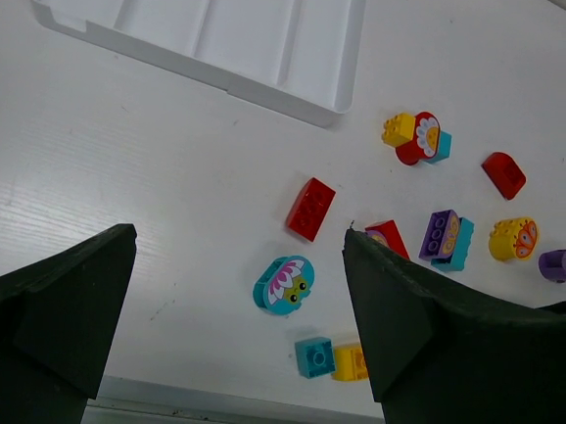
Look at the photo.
Input: To guard the lego at (312, 204) against a sideways collision with the small teal brick at (455, 262), on which side of the lego at (312, 204) should a bumper go, right or left?
A. left
B. right
Output: B.
Input: In the picture, if the small teal brick at (455, 262) slid a little to the left, would the sideways gap between the small teal brick at (455, 262) and the lego at (312, 204) widen?
A. no
B. yes
Output: A.
Input: If x were measured leftward from the right edge, which of the purple brick at (443, 230) and the image centre would have the higher x, the centre or the object?
A. the object
B. the centre
Output: B.
Input: To approach the purple brick at (443, 230) from its side facing away from the gripper, should you come in from the right or left, in the camera's view?
A. left
B. right
Output: B.
